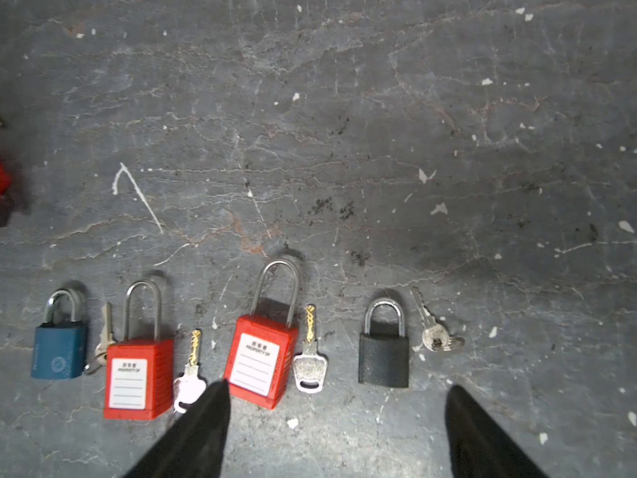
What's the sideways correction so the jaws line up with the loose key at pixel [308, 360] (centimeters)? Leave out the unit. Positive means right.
-1.7
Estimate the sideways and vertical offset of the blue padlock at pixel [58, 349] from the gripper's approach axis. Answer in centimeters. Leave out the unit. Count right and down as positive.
(-20.4, +9.4)
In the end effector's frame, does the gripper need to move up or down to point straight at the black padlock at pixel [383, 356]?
down
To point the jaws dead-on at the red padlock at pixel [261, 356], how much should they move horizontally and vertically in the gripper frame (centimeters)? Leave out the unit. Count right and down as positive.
(-4.6, +7.3)
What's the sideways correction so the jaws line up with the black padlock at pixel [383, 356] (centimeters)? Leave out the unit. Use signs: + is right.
+3.2
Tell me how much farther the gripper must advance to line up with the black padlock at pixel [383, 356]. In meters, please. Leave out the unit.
0.075
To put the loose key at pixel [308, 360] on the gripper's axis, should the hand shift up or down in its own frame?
down
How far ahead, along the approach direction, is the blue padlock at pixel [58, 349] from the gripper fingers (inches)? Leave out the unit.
4.1
